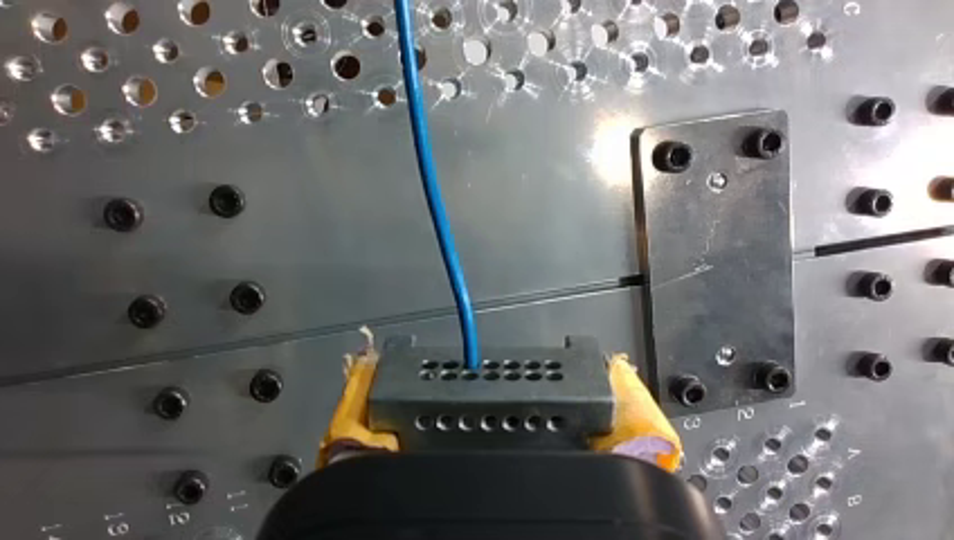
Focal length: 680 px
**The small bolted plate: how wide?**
Looks like 5.1 centimeters.

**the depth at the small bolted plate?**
22.8 centimeters from the camera.

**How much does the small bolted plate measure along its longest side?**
Roughly 9.9 centimeters.

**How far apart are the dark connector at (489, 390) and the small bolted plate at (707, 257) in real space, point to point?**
14.0 centimeters or so.

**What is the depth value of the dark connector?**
Looks like 11.2 centimeters.

